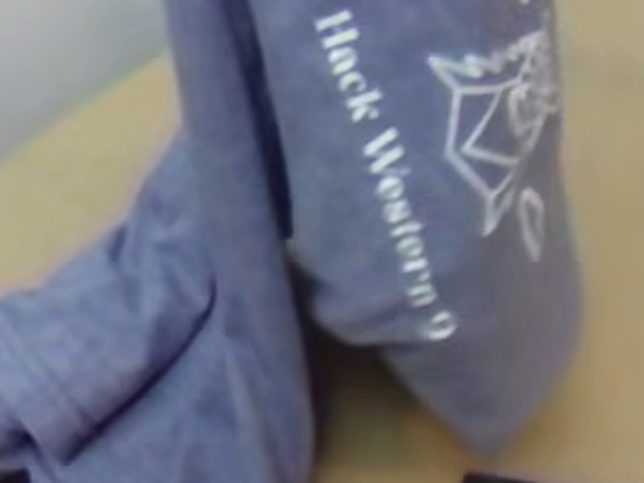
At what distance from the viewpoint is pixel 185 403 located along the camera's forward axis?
283 mm

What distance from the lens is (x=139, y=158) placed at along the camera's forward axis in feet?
1.516

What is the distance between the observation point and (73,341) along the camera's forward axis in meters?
0.300

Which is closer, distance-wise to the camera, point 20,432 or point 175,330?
point 20,432

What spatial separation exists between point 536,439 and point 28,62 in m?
0.556

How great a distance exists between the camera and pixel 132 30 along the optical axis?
721mm

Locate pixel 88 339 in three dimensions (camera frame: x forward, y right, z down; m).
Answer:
(0.297, -0.099, 0.041)

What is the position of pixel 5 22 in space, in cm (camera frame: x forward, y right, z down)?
(58.9, -27.5, -20.1)

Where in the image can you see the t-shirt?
[379,101]

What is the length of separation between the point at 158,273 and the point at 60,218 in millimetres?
127

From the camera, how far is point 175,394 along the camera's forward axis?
11.26 inches

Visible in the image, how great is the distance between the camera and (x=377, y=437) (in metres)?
0.270

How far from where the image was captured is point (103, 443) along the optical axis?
27.1 cm

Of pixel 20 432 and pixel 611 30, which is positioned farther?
pixel 611 30

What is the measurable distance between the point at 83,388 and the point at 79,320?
0.045 meters

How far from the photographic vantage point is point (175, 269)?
327mm

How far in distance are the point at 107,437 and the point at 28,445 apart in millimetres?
33
